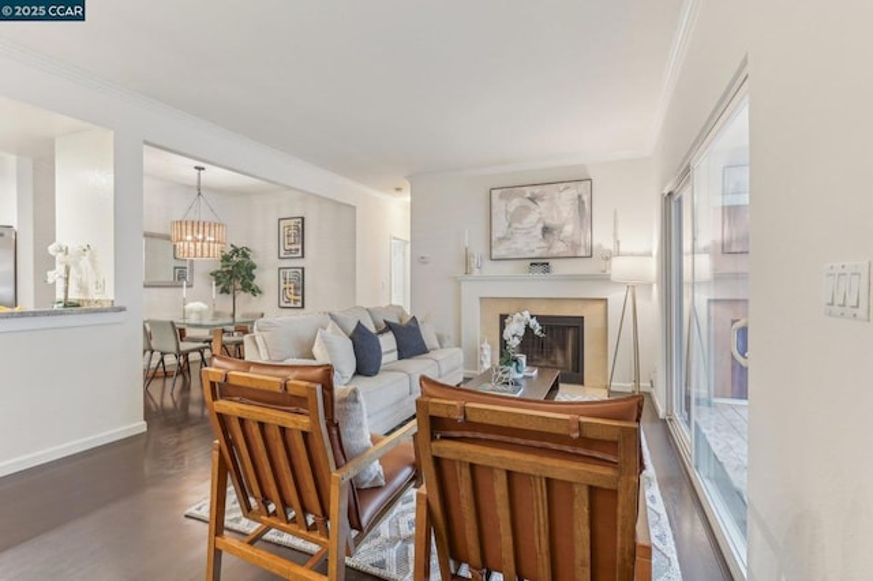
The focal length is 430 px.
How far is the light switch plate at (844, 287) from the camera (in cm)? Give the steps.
Edge pixels: (848, 261), (848, 318)
Real span ≈ 11.9 cm
Span in the image = 318 − 261 = 57 px
Distance from the camera = focal length × real span / span in the image = 430 × 11.9 / 57 = 89.8 cm
